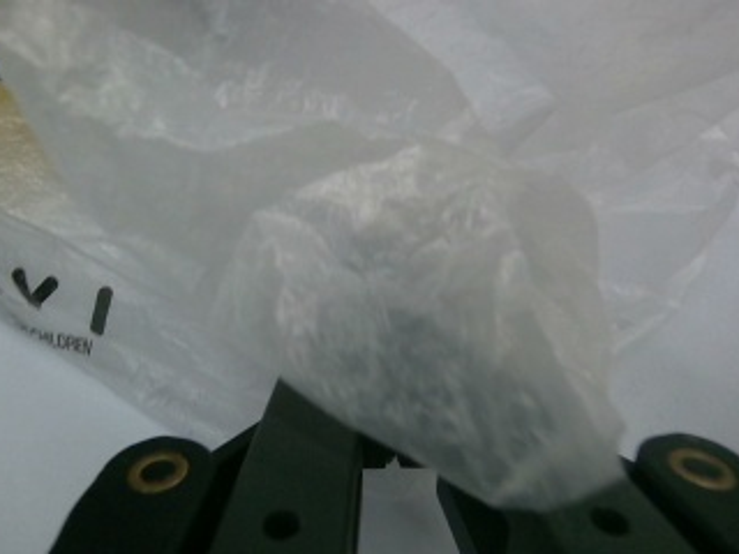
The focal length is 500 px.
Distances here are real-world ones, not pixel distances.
Question: Measure point <21, 405> to point <601, 255>, straight line. Round it. Spell it out.
Answer: thirteen centimetres

Question: Measure point <213, 340> to point <121, 342>, straight line. Round it. Spell it out.
Answer: two centimetres

Question: Measure point <28, 139> to point <185, 118>, straight line. Round it. Spell it out.
Answer: four centimetres

Question: What's the z-distance of point <213, 340> from the camera? Round it. Spell it out.
Answer: nine centimetres

Question: Tell me the distance from the viewpoint to point <28, 139>. Round it. Spell it out.
Answer: twelve centimetres

